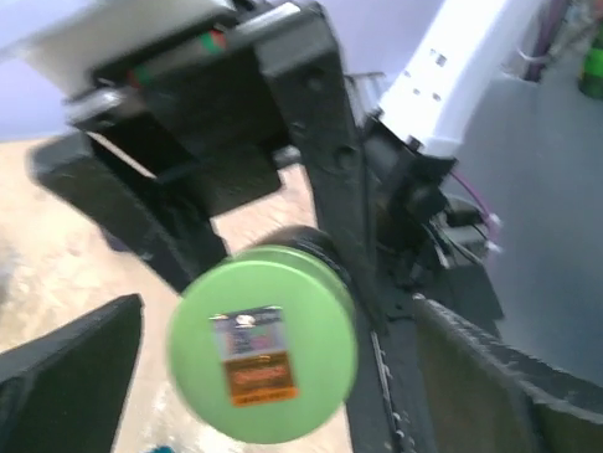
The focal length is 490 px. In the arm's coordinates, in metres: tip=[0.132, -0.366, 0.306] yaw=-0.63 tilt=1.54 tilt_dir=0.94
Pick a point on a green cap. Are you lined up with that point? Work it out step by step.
Green cap: at (261, 331)
Spot straight below the gripper: (276, 313)
Gap right in the image ≈ -0.002 m
Gap up in the image ≈ -0.016 m
Image right, in the arm's axes = (cos(yaw), sin(yaw)) = (cos(-0.63), sin(-0.63)) = (0.808, -0.589)
Image up, in the arm's axes = (-sin(yaw), cos(yaw)) = (0.589, 0.808)
Move = gap right · image right + gap up · image up = -0.002 · (0.808, -0.589) + (-0.016) · (0.589, 0.808) = (-0.011, -0.012) m
New position = tip + move = (0.132, -0.366) + (-0.011, -0.012) = (0.121, -0.378) m
Length of the move = √((-0.011)² + (-0.012)²) = 0.016 m
Lined up (within 0.02 m)? 0.016 < 0.02, so yes
